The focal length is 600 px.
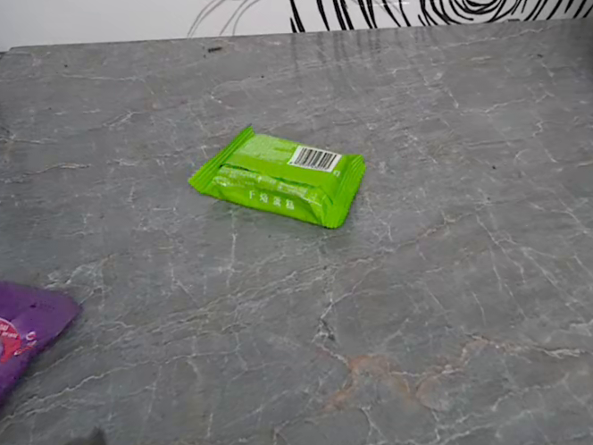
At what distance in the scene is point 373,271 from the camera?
28.7cm

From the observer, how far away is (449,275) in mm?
279

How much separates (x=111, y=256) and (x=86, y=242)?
1.8 centimetres

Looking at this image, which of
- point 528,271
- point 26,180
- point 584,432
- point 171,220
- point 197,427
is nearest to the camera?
point 584,432

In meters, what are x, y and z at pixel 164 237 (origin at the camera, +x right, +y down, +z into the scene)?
(-0.064, 0.005, 0.319)

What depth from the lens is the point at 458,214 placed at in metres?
0.304

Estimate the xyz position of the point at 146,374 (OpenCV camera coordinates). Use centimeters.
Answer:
(-5.8, 5.5, 26.6)

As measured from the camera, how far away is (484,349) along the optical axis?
0.821ft

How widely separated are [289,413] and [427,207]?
12.1 cm

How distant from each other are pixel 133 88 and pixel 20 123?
0.070 m

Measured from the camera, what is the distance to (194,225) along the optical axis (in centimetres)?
32.2

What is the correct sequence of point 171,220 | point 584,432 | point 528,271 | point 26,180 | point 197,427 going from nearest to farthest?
point 584,432, point 197,427, point 528,271, point 171,220, point 26,180

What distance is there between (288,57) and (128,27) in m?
0.152

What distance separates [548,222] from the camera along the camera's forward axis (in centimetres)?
29.3

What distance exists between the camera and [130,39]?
48.0cm

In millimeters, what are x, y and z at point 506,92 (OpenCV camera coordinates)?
(139, -80, 374)

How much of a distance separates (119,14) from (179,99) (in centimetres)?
13.7

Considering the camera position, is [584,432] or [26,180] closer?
[584,432]

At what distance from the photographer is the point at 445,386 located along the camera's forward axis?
0.242 m

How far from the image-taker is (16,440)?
255mm

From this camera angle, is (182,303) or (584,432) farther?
(182,303)
